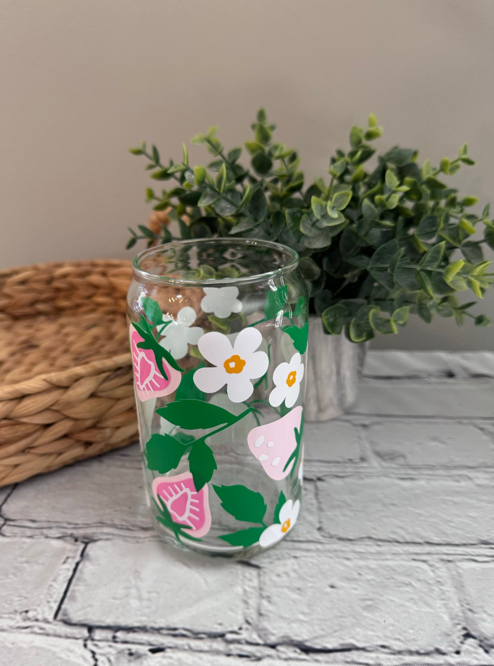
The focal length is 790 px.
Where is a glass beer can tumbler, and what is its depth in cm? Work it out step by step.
Position in the image: (220, 390)
Endpoints: (215, 238), (226, 555)
Span in the image = sqrt((226 - 215)**2 + (555 - 238)**2) = 317 px
True span ~ 13.8 cm
Depth = focal length * true span / span in the image = 790 * 13.8 / 317 = 34.4 cm
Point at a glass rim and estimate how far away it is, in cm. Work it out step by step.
Position in the image: (225, 282)
Endpoints: (132, 265), (299, 258)
Span in the image = sqrt((299 - 132)**2 + (265 - 258)**2) = 167 px
True span ~ 7.2 cm
Depth = focal length * true span / span in the image = 790 * 7.2 / 167 = 34.1 cm
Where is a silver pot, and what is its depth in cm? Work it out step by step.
Position in the image: (330, 372)
Endpoints: (319, 317), (329, 417)
Span in the image = sqrt((329 - 319)**2 + (417 - 317)**2) = 100 px
True span ~ 5.7 cm
Depth = focal length * true span / span in the image = 790 * 5.7 / 100 = 45.0 cm
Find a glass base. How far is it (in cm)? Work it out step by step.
Position in the image: (213, 549)
Endpoints: (160, 538), (281, 542)
Span in the image = sqrt((281 - 160)**2 + (542 - 538)**2) = 121 px
True span ~ 5.4 cm
Depth = focal length * true span / span in the image = 790 * 5.4 / 121 = 35.3 cm
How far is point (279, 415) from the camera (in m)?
0.348
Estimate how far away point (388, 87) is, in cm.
48.0
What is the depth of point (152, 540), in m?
0.363
